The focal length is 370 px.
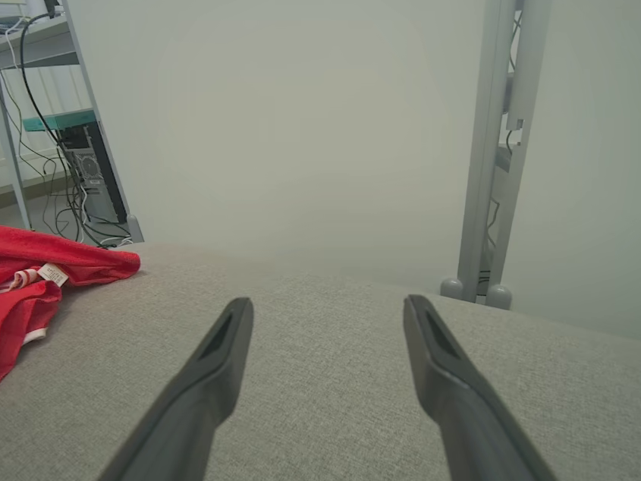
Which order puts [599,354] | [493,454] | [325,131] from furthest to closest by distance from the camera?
[325,131], [599,354], [493,454]

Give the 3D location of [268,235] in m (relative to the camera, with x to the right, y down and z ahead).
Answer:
(-0.123, -0.010, 0.873)

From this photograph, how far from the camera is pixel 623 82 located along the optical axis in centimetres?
44.8

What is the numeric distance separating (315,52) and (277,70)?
0.283 ft

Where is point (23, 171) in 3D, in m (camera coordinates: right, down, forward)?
(-1.973, -0.455, 2.499)

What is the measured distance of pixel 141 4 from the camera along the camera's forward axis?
811 mm

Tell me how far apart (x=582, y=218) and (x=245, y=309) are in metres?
0.58

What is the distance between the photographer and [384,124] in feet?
2.04

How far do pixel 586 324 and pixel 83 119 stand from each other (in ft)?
6.24

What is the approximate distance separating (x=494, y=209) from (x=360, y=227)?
23.8cm

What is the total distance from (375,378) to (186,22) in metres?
0.79

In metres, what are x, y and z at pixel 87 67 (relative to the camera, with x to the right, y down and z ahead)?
(-0.592, -0.439, 0.982)

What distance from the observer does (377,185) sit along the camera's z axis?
67.0 centimetres

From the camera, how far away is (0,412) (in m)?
0.26

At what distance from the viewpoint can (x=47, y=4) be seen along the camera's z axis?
1.18 meters

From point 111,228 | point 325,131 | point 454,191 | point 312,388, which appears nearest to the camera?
point 312,388

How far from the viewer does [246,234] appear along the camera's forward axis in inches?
35.87

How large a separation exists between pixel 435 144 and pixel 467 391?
0.57 metres

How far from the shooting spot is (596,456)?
7.59 inches

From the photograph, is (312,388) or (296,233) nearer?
(312,388)

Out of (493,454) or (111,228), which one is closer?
(493,454)

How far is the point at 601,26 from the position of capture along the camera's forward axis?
0.44 meters

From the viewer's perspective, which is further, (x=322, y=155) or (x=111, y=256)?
(x=322, y=155)
